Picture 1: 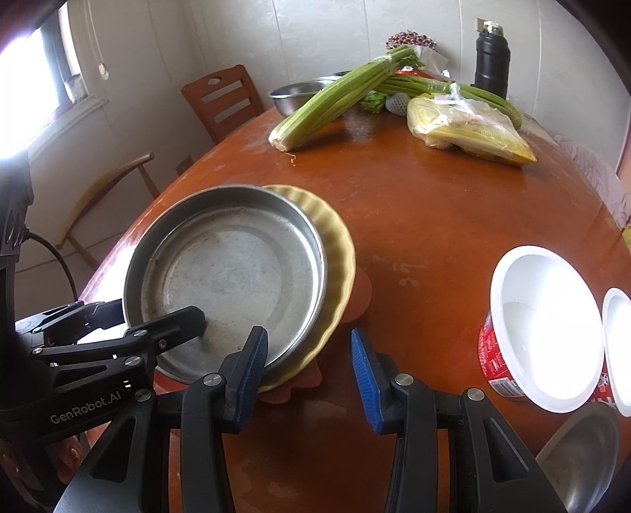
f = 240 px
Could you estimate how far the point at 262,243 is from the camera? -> Around 0.166 m.
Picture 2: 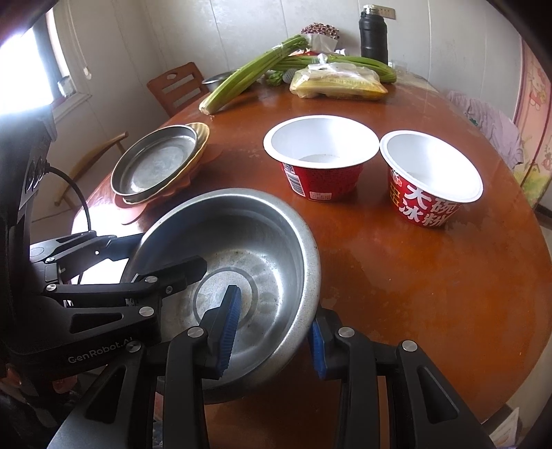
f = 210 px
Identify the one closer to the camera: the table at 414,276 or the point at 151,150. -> The table at 414,276 is nearer.
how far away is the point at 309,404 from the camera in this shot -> Estimated at 0.104 m.
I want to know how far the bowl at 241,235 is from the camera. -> About 0.162 m.
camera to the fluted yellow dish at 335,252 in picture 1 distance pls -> Approximately 0.144 m.
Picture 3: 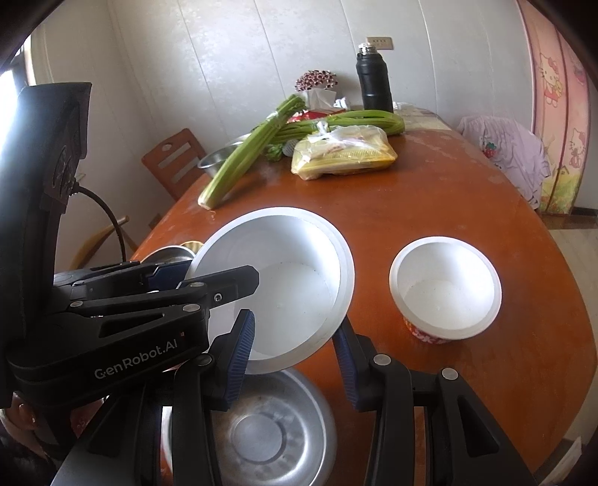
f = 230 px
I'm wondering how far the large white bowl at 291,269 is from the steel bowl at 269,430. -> It comes to 0.146 m.
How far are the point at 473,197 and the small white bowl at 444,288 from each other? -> ~0.225 m
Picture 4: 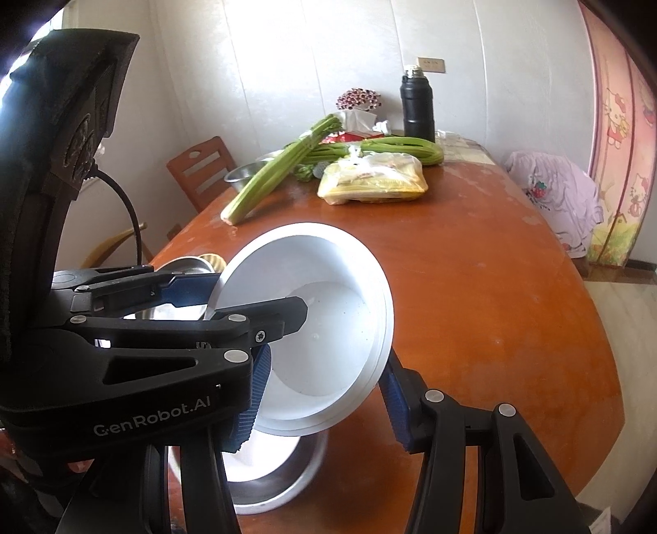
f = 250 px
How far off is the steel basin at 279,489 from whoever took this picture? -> Maybe 0.134 m.
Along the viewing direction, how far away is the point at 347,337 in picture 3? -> Approximately 0.094 m.
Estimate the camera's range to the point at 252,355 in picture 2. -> It's 0.119 m away.
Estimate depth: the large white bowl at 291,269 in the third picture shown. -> It's roughly 0.176 m from the lens.
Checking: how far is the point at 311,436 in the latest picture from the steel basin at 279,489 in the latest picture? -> Just about 0.049 m.
